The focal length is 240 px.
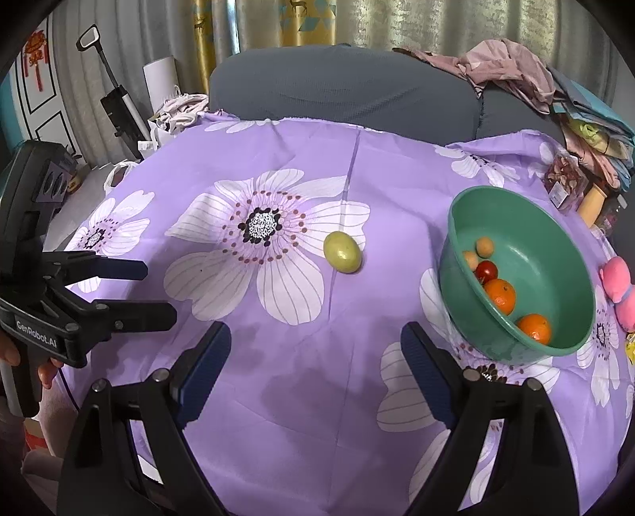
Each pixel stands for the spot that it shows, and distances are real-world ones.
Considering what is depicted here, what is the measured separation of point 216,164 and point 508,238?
1.565 ft

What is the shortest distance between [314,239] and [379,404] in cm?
18.3

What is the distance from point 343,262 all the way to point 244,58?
0.700 meters

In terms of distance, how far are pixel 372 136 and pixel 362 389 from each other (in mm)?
475

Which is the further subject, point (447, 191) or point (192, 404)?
point (447, 191)

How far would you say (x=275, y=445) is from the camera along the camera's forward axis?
131 mm

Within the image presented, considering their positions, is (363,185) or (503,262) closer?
(503,262)

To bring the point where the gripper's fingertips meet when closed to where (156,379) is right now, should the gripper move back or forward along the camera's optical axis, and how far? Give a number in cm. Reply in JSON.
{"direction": "back", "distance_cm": 6.6}

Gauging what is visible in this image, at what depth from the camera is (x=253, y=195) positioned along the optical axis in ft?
0.947

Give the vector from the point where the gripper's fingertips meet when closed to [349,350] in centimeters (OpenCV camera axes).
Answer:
(2.4, 3.8, 6.0)

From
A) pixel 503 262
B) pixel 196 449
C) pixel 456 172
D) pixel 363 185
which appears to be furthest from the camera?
pixel 456 172

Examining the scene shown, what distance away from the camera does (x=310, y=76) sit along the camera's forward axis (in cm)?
49.2

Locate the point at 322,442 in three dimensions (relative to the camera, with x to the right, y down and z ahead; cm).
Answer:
(0.3, 12.7, 13.5)

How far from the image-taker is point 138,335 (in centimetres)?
17.7

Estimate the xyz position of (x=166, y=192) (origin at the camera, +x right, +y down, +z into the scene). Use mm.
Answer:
(-258, -114, 344)

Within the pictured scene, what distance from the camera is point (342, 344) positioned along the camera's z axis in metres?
0.195

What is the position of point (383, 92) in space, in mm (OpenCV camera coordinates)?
(153, -397, 466)

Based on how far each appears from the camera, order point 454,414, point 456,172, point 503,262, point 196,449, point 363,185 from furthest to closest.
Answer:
point 456,172 > point 363,185 > point 503,262 > point 196,449 > point 454,414

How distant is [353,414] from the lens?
0.151 meters

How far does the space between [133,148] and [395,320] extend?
5.050 ft

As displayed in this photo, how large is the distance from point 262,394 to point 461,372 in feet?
0.486

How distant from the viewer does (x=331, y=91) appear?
1.637 ft

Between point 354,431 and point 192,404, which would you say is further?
point 354,431

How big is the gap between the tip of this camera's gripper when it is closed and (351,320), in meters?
0.085

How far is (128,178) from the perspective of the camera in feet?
1.295

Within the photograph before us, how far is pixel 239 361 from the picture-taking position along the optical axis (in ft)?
0.605

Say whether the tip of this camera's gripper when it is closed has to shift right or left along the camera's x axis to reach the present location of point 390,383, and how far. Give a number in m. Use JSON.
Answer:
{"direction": "right", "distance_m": 0.052}
